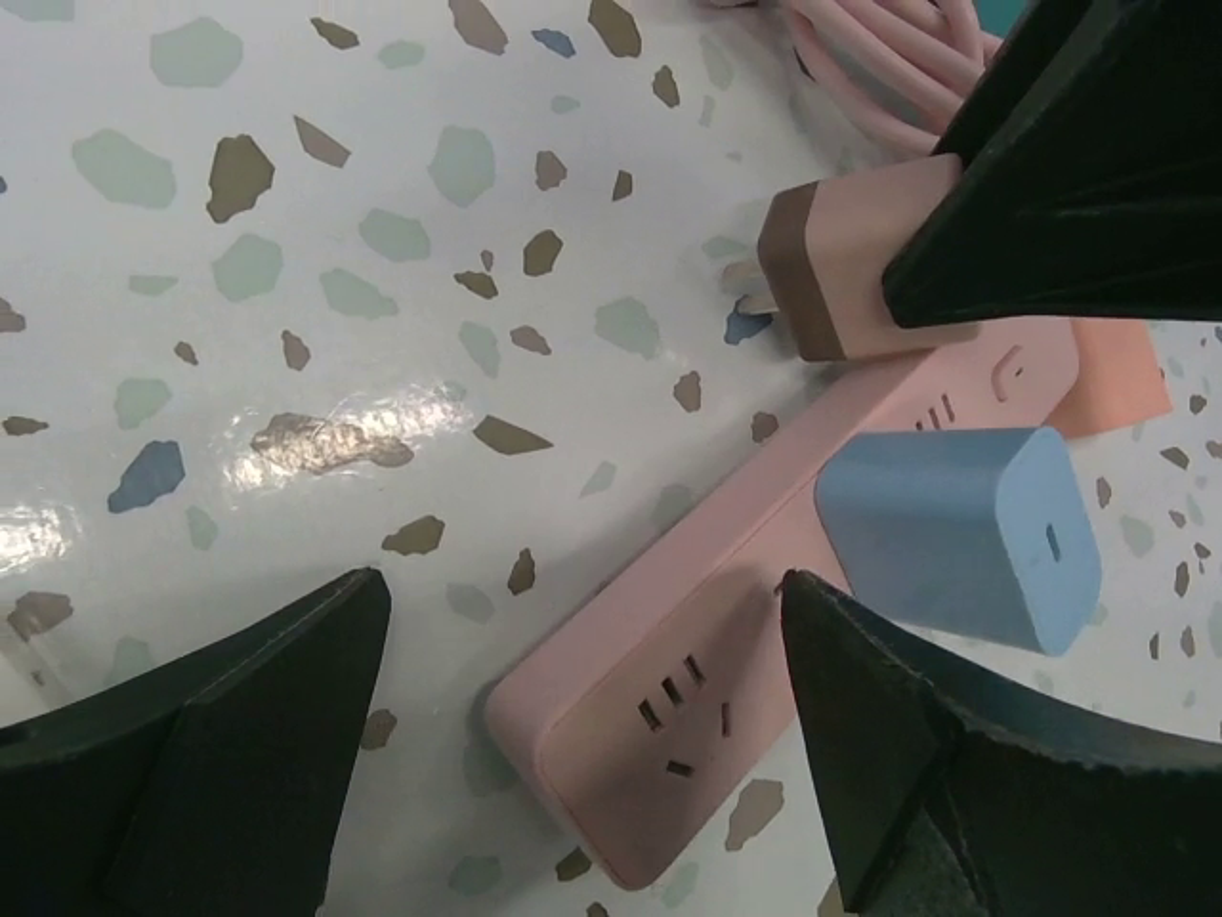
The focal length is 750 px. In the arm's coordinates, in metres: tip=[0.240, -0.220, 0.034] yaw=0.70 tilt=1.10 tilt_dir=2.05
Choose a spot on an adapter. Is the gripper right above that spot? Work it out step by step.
Adapter: at (955, 535)
Where the gripper would land: (544, 592)
Error right in the picture: about 0.057 m
Error up in the picture: about 0.008 m
Picture right, in the arm's axes = (cos(yaw), sin(yaw)) = (cos(0.70), sin(0.70)) = (0.765, 0.644)
Picture up, in the arm's axes = (-sin(yaw), cos(yaw)) = (-0.644, 0.765)
Move = error right * picture right + error up * picture up = 0.057 * (0.765, 0.644) + 0.008 * (-0.644, 0.765) = (0.038, 0.043) m
Goal = tip + move = (0.240, -0.220) + (0.038, 0.043) = (0.278, -0.177) m
Distance to move = sqrt(0.038^2 + 0.043^2) = 0.057 m
Lined up (within 0.02 m)? 0.057 >= 0.02, so no
